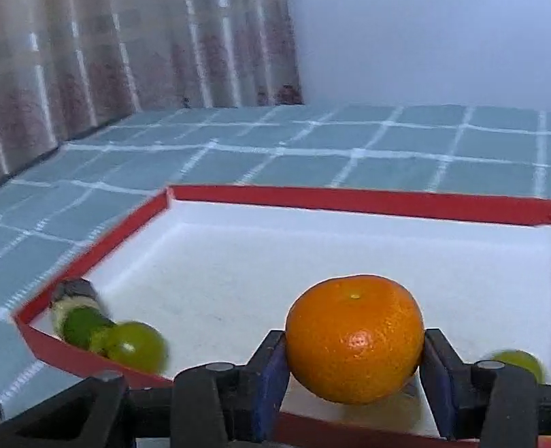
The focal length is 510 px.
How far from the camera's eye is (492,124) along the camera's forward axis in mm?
534

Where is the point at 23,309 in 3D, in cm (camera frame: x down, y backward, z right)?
(5.3, -29.6, -16.3)

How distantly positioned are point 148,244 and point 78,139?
438 millimetres

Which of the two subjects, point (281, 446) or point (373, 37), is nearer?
point (281, 446)

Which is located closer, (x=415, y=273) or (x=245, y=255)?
(x=415, y=273)

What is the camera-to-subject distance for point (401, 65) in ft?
3.849

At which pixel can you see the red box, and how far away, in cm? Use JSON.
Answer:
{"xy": [360, 196], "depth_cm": 35.9}

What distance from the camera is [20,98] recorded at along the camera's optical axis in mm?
962

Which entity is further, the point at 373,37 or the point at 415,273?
the point at 373,37

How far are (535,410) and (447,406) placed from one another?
2.5 centimetres

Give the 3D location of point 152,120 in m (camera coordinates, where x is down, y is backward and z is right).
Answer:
(-0.165, -0.797, -0.202)

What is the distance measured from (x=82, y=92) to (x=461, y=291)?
3.356 feet

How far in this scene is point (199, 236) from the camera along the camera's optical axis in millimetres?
408

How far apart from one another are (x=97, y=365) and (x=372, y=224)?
0.207 m

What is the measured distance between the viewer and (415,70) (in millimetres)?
1151

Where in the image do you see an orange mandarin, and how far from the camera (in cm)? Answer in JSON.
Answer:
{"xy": [353, 338], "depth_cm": 12.1}

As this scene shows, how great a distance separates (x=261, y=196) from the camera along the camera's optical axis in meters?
0.394

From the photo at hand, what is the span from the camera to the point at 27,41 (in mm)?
926

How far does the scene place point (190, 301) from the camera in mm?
332
